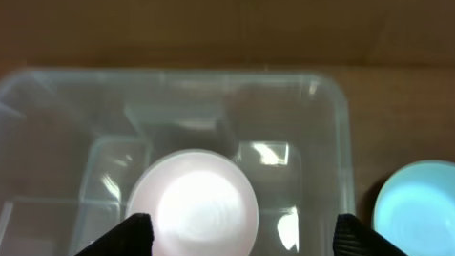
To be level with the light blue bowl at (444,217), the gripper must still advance 17.1cm.
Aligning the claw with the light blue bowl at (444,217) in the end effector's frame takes 20.9cm to the right and 14.8cm down.
